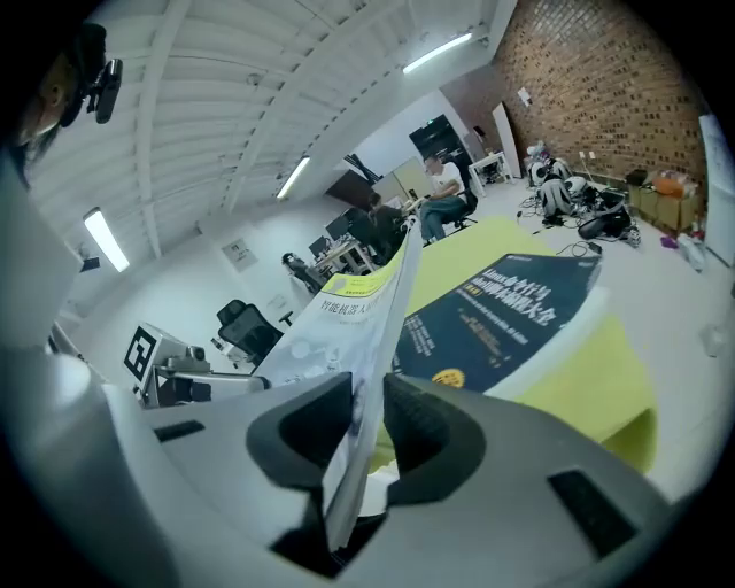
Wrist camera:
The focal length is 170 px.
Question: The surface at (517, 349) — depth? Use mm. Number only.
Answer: 128

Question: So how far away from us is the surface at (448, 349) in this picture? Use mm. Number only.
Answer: 184

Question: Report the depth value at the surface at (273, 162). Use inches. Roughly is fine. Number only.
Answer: 105

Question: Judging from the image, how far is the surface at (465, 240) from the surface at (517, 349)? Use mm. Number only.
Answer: 436

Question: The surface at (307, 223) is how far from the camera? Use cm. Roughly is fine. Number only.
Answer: 432

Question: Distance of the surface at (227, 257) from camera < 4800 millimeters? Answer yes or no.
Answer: yes

